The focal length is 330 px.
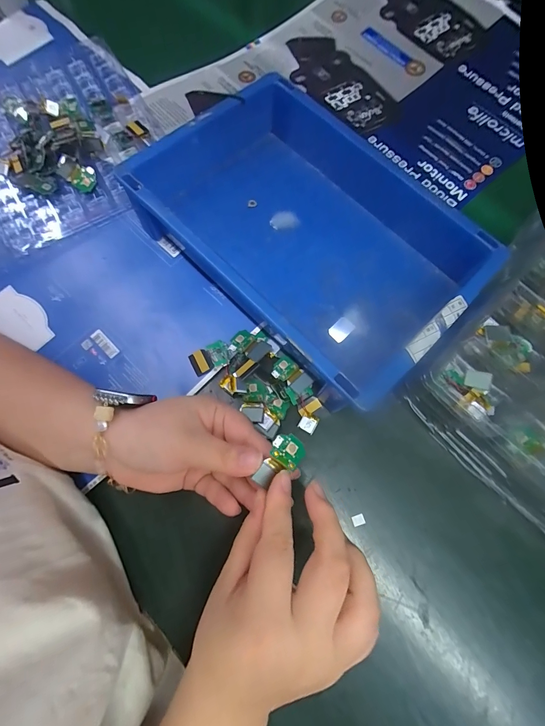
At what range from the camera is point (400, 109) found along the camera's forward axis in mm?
438

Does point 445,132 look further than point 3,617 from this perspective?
Yes

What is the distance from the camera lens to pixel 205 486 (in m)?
0.253

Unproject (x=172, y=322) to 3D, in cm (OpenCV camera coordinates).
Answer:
(-9.9, -4.1, 32.4)

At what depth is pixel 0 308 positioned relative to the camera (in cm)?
32.3

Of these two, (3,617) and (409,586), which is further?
(409,586)

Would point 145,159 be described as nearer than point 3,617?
No

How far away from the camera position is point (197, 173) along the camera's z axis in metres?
0.344

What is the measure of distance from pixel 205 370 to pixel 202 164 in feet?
0.719

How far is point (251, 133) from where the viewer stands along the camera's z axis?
0.361m

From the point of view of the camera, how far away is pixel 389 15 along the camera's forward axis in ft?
1.572

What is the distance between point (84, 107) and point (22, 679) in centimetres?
51.1

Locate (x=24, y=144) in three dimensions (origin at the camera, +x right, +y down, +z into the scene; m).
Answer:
(-0.264, -0.233, 0.346)

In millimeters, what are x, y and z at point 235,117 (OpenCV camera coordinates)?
(-38, -252, 334)

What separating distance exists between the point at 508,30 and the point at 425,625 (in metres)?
0.740

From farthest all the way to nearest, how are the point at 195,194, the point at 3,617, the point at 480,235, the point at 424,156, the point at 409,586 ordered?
the point at 424,156 → the point at 195,194 → the point at 480,235 → the point at 409,586 → the point at 3,617

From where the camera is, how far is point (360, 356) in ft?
0.975

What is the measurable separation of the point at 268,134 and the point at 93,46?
265 millimetres

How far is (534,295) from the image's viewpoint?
0.992ft

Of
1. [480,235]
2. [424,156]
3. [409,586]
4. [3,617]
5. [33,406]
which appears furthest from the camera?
[424,156]

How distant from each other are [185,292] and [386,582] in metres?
0.316

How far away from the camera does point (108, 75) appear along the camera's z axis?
0.397 m

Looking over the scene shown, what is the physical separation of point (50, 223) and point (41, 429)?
0.235m
